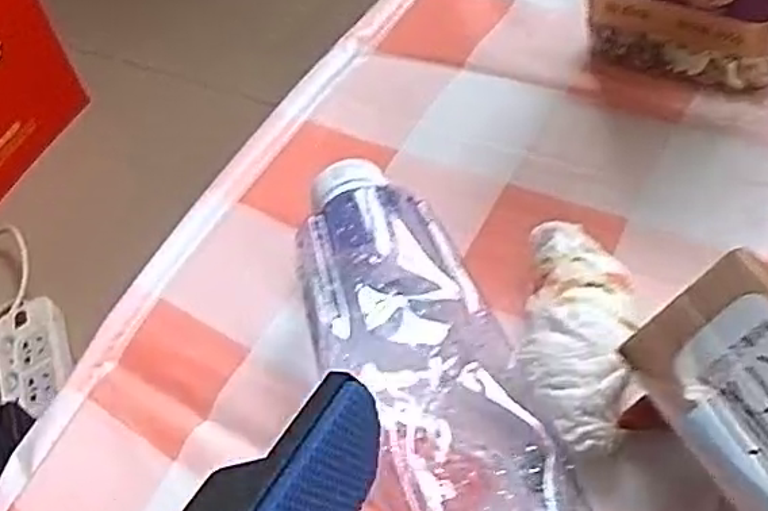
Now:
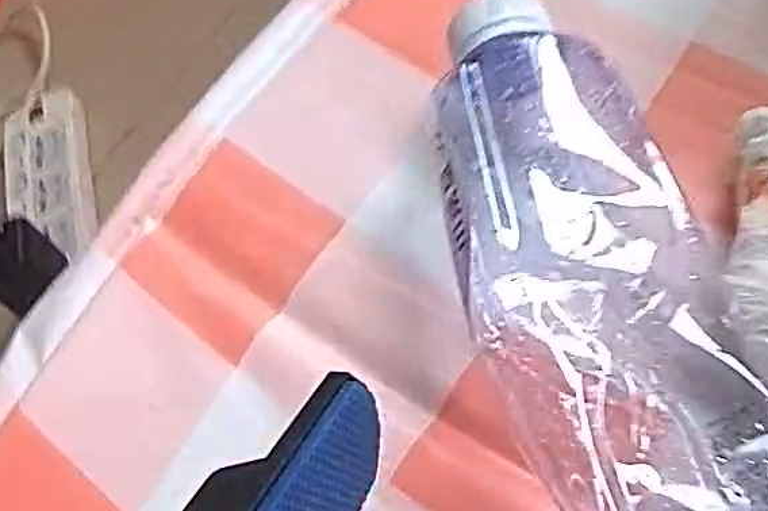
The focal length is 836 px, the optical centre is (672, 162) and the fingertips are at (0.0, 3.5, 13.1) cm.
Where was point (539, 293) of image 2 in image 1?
[376, 376]
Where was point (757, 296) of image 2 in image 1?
[537, 359]
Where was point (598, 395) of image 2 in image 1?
[427, 450]
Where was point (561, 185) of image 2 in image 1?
[379, 290]
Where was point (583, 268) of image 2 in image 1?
[401, 350]
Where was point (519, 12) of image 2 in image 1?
[357, 175]
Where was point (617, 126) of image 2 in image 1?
[425, 244]
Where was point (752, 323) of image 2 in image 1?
[536, 381]
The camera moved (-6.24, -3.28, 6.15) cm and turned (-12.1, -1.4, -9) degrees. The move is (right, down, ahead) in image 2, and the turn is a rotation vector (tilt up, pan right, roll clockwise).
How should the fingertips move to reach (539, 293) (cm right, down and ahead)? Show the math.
In image 1: (376, 376)
Lens distortion: too large to triangulate
Depth ~ 18.5 cm
Right of the camera = (x - centre x) * depth / focal length = (539 - 672) * 18.5 / 836 = -2.9 cm
Down from the camera = (y - centre y) * depth / focal length = (293 - 162) * 18.5 / 836 = 2.9 cm
Offset = (right, down, depth) - fingertips = (-2.9, 2.9, 18.5) - (0.0, 3.5, 13.1) = (-2.9, -0.6, 5.4) cm
If I closed now, would that point be between the fingertips? no
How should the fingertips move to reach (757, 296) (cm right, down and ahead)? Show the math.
In image 1: (537, 359)
Lens distortion: small
Corrected for the turn = (537, 359) rotated by (12.1, 1.4, 9) degrees = (546, 158)
Shift in x = 546 - 757 = -211 px
Pixels from centre = 546 - 672 = -126 px
Depth = (focal length * move right - pixels from centre * move ahead) / shift = (836 * (-6.24) - (-126) * 6.15) / (-211) = (-5216.64 - (-774.9)) / (-211) = -4441.74 / (-211) = 21.1 cm
Right of the camera = (x - centre x) * depth / focal length = (757 - 672) * 21.1 / 836 = 2.1 cm
Down from the camera = (y - centre y) * depth / focal length = (296 - 162) * 21.1 / 836 = 3.4 cm
Offset = (right, down, depth) - fingertips = (2.1, 3.4, 21.1) - (0.0, 3.5, 13.1) = (2.1, -0.1, 8.0) cm
If I closed now, would that point be between the fingertips? no
